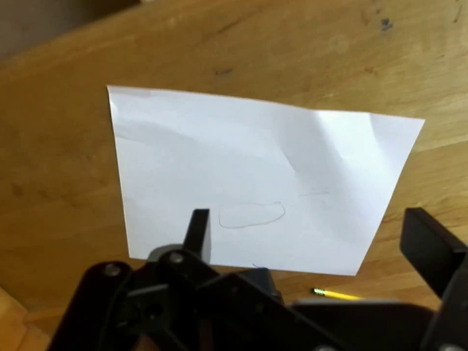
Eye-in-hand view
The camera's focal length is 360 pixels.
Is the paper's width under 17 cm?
No
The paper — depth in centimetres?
About 35.1 cm
